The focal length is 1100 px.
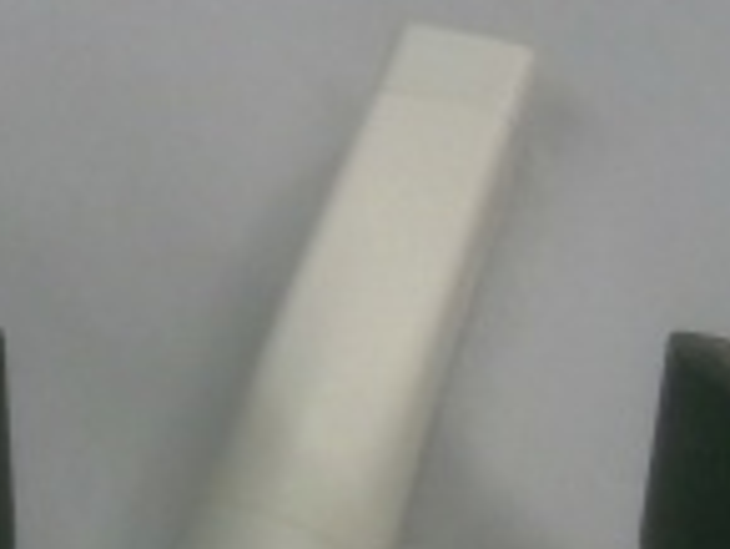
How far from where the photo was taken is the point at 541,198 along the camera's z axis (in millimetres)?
159

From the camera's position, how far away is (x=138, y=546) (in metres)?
0.138

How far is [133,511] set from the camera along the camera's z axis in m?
0.141

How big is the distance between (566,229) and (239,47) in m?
0.059

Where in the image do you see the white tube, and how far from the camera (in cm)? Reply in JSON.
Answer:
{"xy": [349, 390], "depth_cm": 12.6}

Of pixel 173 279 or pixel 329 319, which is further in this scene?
pixel 173 279

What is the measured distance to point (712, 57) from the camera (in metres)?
0.169

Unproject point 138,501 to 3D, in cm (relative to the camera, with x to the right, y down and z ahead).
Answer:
(-3.0, 3.0, 14.1)

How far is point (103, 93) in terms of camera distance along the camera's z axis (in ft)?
0.562

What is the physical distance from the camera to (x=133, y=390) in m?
0.148

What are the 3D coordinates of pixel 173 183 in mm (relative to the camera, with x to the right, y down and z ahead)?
(-29, -14, 163)

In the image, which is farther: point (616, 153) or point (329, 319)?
point (616, 153)

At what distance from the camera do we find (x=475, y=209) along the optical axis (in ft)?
0.452

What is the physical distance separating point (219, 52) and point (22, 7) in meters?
0.036

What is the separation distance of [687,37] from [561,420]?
0.064 m

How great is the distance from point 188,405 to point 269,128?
1.79 inches

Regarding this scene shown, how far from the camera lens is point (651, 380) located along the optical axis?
147mm
